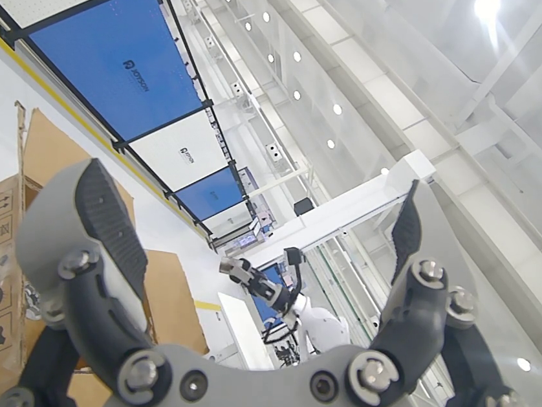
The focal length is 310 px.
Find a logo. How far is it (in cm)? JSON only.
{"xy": [127, 65], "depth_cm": 268.9}
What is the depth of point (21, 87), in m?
2.018
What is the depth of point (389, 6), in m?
6.961
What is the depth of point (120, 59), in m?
2.627
